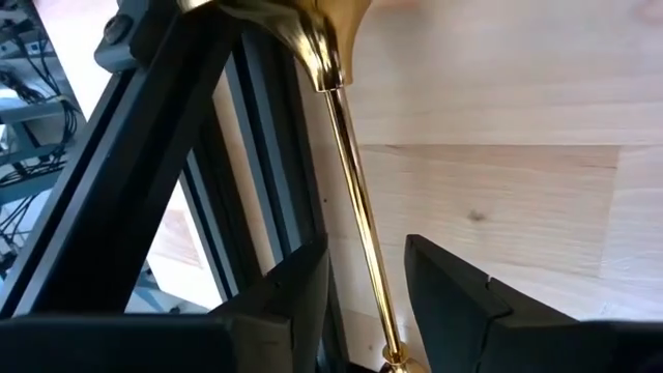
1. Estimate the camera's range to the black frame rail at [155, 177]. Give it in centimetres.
About 8.9 cm
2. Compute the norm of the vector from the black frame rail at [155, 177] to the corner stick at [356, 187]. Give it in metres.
About 0.056 m
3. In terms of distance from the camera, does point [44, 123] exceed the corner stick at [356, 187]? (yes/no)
Yes
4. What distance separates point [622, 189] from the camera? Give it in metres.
About 0.099 m
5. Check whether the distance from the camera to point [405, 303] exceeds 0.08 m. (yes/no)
Yes
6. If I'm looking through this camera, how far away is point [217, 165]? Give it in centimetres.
About 17.5 cm
